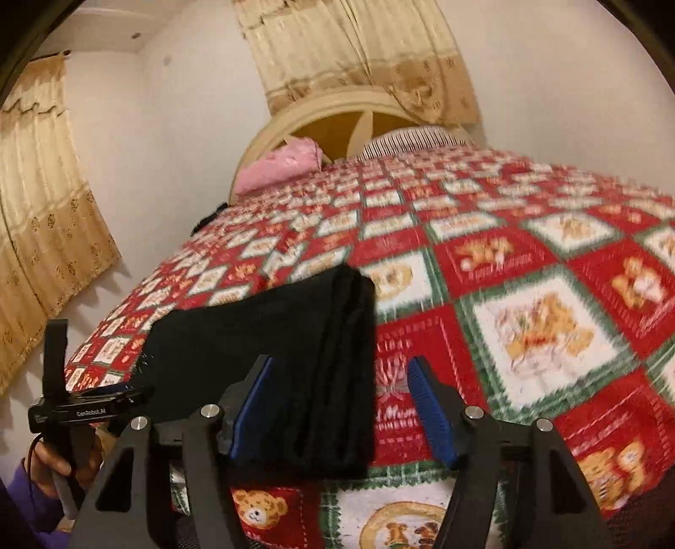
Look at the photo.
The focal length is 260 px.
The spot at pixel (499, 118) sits 1.31 m from the camera.
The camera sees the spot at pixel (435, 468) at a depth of 0.09 m.
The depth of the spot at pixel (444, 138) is 1.22 m.
